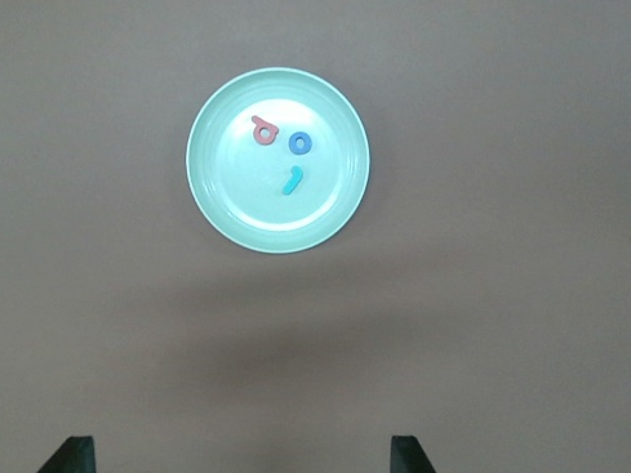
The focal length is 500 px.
[INFO] true width of the plate at (279, 193): 19.7 cm
[INFO] the plate at (279, 193) camera distance: 56.3 cm
